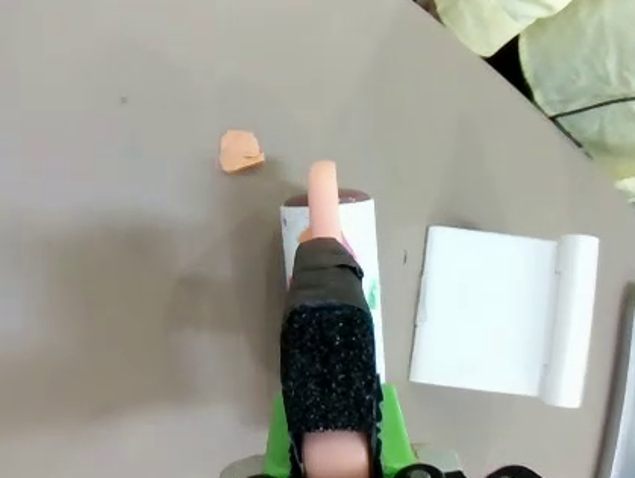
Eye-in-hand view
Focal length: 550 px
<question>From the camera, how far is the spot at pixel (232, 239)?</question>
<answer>around 257 mm</answer>
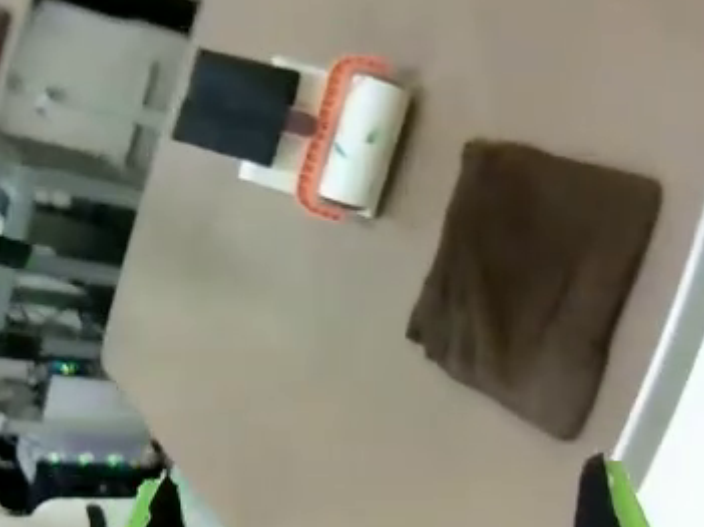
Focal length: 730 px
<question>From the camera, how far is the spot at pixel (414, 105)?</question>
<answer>around 596 mm</answer>
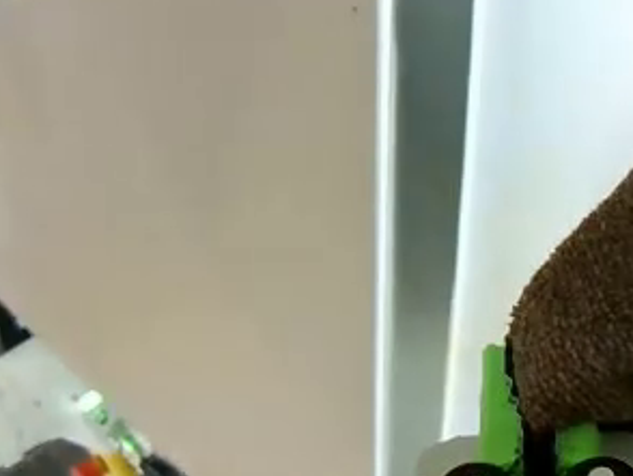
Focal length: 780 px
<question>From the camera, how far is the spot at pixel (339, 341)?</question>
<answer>around 340 mm</answer>
